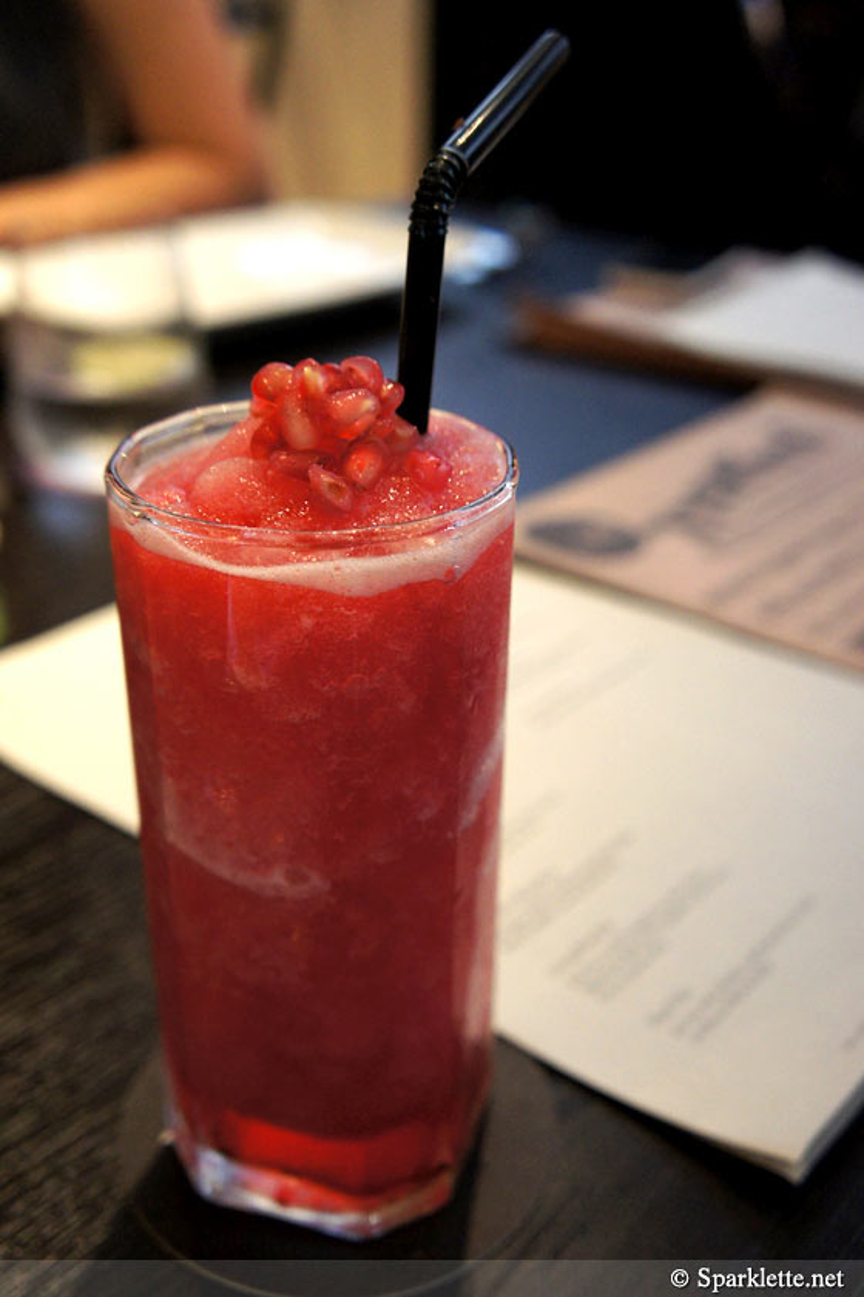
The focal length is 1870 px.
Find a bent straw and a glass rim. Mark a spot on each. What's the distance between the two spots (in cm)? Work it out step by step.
Bent straw: at (442, 207), depth ≈ 32.5 cm
Glass rim: at (284, 532), depth ≈ 31.5 cm
Difference across the image ≈ 6.3 cm
Depth difference = 32.5 - 31.5 = 1.0 cm
Distance = √(difference across the image² + depth difference²) = √(6.3² + 1.0²) = 6.4 cm
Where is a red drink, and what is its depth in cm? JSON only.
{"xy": [320, 816], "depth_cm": 33.4}
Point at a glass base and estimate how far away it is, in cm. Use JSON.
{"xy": [306, 1192], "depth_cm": 36.5}
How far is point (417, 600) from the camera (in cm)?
32.5
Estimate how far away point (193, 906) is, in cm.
35.3
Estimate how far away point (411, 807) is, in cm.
33.9
